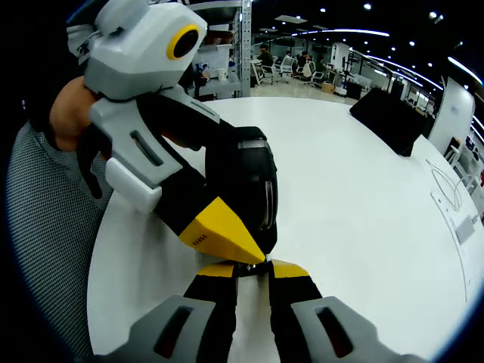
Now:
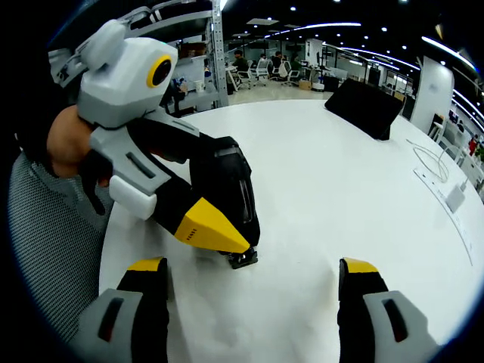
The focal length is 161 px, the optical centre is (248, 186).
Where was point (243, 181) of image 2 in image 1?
[269, 183]
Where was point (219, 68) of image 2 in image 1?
[244, 58]
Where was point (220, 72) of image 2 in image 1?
[245, 62]
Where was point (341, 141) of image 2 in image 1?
[365, 150]
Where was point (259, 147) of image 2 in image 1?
[281, 144]
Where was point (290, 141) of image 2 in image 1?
[314, 142]
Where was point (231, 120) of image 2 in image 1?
[254, 111]
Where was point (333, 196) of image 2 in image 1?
[354, 209]
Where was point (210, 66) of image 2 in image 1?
[235, 57]
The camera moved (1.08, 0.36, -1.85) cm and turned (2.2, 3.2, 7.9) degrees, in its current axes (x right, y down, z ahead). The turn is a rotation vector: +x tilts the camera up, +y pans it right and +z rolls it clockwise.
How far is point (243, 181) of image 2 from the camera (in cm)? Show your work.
Match in image 1: (269, 183)
Lens distortion: small
With the camera's turn undone = (269, 183) rotated by (-2.2, -3.2, -7.9) degrees = (260, 187)
Parallax in x = 260 - 243 = 17 px
Pixels from centre = 260 - 248 = 12 px
Depth = (focal length * move right - pixels from centre * move ahead) / parallax = (161 * 1.08 - 12 * (-1.85)) / 17 = (173.88 - (-22.2)) / 17 = 196.08 / 17 = 11.5 cm
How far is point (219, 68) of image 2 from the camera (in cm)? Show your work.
Match in image 1: (244, 58)
Lens distortion: too large to triangulate
Depth ≈ 72.2 cm
